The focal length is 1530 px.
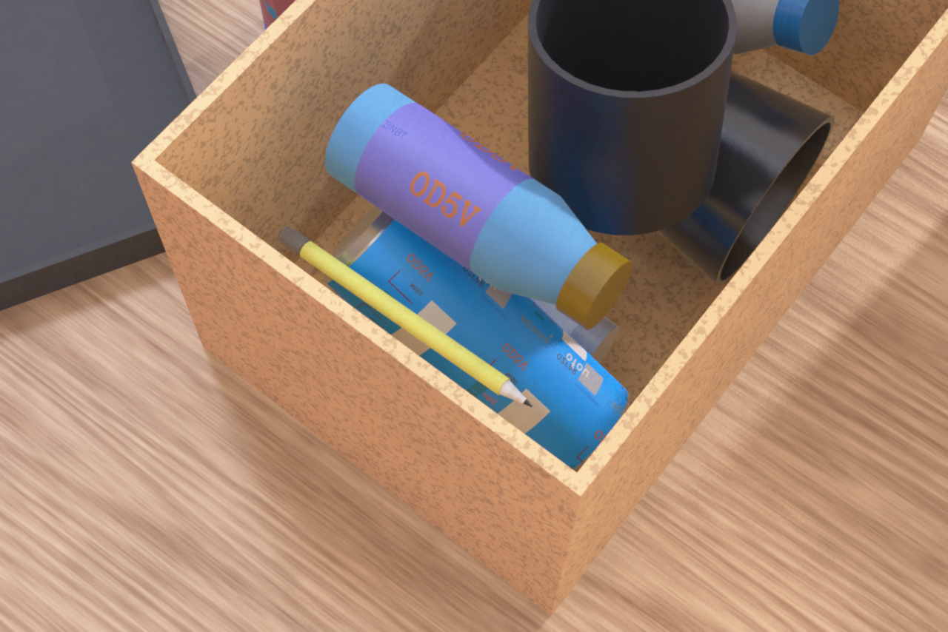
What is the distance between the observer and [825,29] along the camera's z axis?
2.129ft

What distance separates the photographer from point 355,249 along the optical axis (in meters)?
0.60

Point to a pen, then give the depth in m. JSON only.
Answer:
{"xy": [401, 314], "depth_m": 0.588}

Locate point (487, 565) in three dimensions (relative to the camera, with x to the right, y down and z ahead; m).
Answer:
(0.006, 0.108, 0.659)

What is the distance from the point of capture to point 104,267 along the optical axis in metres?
0.71

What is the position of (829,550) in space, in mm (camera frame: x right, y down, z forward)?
(154, 102, 666)

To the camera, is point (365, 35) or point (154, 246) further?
point (154, 246)

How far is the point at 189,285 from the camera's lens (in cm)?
62.9

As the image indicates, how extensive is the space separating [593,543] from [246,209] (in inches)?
7.82

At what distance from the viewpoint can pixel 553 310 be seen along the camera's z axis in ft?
2.17

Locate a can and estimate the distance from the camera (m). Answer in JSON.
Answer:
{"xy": [489, 332], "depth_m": 0.611}

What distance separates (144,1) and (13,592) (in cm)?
30.5

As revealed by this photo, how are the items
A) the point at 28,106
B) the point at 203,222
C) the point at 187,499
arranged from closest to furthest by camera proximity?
the point at 203,222
the point at 187,499
the point at 28,106

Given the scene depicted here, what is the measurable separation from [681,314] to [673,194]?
11.5cm

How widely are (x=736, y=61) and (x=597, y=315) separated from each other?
0.826ft

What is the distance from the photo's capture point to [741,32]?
2.136 ft

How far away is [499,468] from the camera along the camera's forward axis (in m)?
0.53

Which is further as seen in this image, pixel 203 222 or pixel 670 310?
pixel 670 310

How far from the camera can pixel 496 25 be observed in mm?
749
